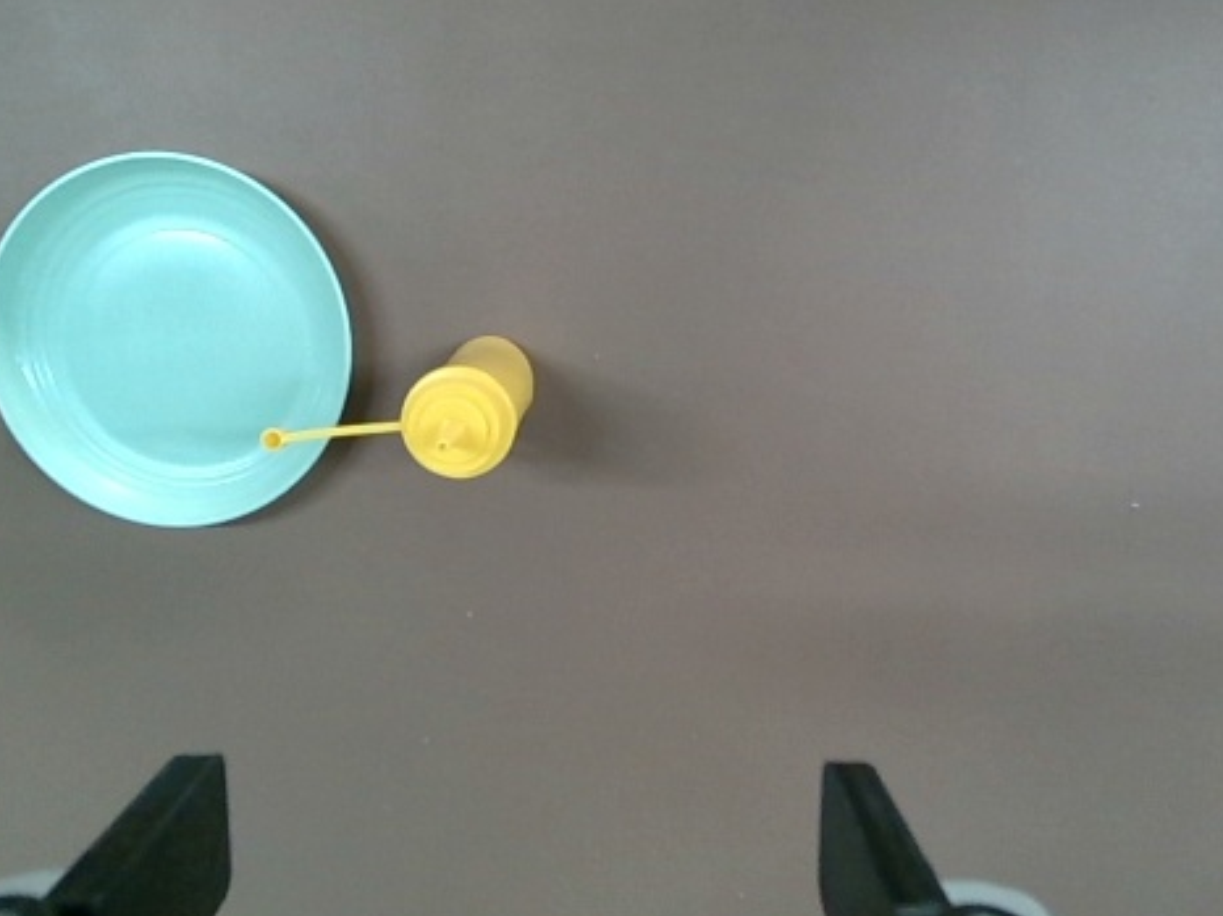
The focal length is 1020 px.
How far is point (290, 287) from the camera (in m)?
0.544
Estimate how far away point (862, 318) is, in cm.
55.3
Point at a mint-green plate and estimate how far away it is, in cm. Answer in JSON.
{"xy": [164, 316], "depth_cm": 55.3}
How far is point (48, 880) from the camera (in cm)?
61.1
